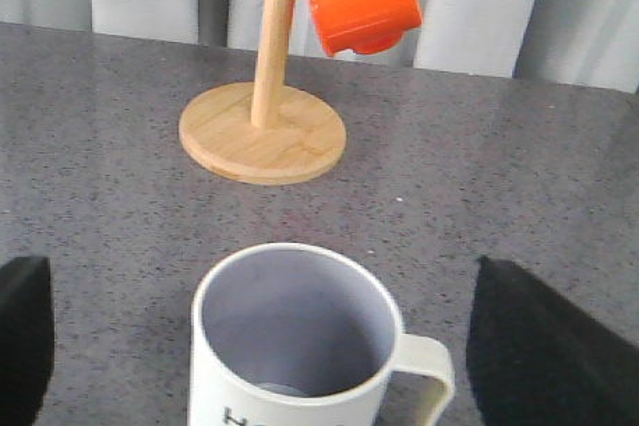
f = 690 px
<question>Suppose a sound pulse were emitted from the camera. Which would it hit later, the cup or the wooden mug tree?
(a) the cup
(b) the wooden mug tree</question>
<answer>(b) the wooden mug tree</answer>
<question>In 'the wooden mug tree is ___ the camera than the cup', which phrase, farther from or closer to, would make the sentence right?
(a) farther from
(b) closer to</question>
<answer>(a) farther from</answer>
